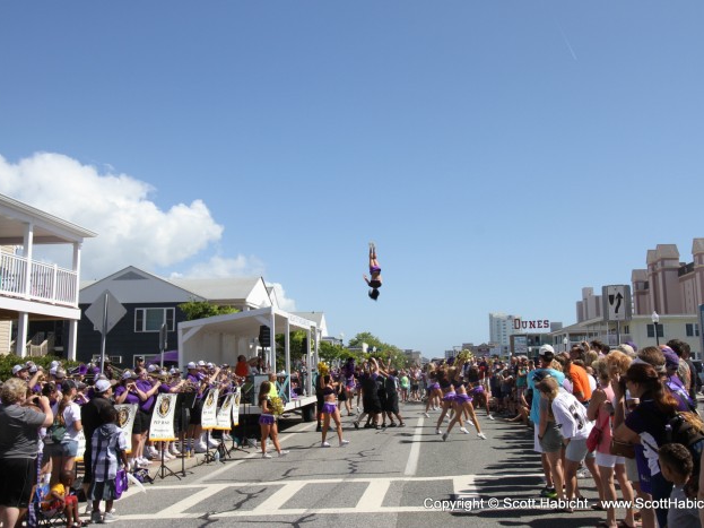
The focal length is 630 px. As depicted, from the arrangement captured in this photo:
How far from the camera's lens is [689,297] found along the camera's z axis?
240 ft

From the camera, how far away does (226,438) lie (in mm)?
14388

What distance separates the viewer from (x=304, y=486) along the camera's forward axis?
29.9 feet

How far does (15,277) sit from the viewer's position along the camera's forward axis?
719 inches

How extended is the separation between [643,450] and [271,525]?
4034 millimetres

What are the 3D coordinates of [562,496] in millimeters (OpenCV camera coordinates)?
(2460, 2725, 7348)

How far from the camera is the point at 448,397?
1402cm

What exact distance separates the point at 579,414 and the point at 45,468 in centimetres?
645

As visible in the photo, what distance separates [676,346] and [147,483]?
8495 millimetres

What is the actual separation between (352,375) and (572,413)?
14.1 metres

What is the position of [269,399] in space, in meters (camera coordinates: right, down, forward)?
(-1.57, 2.59, 12.17)

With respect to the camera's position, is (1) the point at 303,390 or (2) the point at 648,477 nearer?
(2) the point at 648,477

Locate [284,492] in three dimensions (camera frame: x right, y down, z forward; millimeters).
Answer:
(-934, 3153, 8779)

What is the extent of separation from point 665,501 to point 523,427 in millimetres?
12039

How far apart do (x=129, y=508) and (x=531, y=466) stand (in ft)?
20.1

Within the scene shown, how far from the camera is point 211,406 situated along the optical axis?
39.8 feet

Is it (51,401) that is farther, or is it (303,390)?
(303,390)

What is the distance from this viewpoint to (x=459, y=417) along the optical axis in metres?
13.8

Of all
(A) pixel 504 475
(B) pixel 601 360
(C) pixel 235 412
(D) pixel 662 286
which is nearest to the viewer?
(B) pixel 601 360

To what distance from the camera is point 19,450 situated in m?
6.21

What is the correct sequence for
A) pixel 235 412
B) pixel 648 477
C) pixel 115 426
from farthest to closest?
pixel 235 412, pixel 115 426, pixel 648 477

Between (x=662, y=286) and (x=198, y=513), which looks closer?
(x=198, y=513)

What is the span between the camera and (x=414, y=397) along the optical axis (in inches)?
1345
